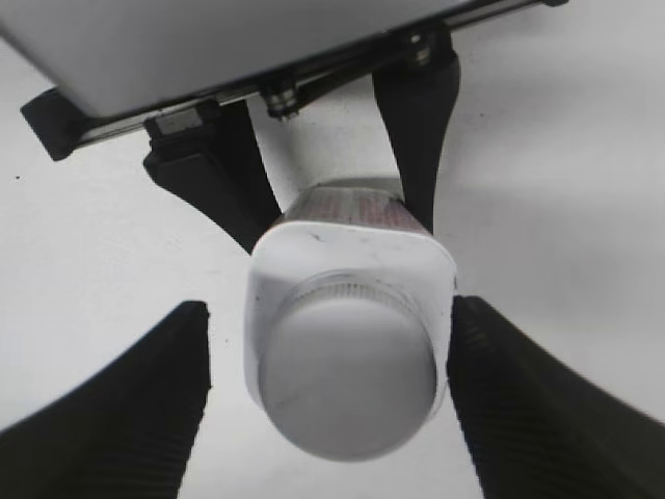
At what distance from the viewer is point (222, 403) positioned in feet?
0.82

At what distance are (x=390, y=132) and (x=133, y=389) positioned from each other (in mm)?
103

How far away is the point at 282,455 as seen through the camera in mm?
254

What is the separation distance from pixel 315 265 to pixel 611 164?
0.519 ft

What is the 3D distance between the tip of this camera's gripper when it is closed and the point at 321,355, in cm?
1.1

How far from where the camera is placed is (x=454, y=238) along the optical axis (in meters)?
0.23

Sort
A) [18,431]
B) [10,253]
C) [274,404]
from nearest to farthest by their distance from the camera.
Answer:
[18,431]
[274,404]
[10,253]

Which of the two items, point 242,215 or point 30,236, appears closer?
point 242,215

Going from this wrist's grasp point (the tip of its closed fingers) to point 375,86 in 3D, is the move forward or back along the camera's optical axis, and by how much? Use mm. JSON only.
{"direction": "forward", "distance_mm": 28}

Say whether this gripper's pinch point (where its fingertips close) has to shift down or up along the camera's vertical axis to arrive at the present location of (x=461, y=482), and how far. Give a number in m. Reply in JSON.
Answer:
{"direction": "down", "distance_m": 0.098}

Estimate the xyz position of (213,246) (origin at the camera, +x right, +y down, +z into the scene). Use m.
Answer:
(-0.057, 0.008, 0.237)

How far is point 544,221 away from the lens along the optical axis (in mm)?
228

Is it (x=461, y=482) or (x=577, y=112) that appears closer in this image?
(x=577, y=112)

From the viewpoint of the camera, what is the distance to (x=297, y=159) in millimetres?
229

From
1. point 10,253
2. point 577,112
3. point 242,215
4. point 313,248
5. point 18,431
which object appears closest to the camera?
point 18,431

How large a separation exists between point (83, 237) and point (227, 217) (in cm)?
11.1

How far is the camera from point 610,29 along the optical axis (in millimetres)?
213

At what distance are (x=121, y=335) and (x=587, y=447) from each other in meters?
0.23

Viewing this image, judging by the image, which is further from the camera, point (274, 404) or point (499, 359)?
point (274, 404)

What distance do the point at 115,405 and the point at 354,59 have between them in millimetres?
104

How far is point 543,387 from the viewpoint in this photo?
0.08 metres

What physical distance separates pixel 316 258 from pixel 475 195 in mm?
119

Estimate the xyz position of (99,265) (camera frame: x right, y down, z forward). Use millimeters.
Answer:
(-111, 17, 242)

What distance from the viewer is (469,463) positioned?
250mm

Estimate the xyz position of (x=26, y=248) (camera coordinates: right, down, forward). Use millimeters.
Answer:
(-145, 9, 243)

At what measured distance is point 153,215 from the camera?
23.6 cm

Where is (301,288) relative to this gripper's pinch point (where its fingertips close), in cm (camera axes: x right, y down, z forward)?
(-0.7, -1.1, 0.3)
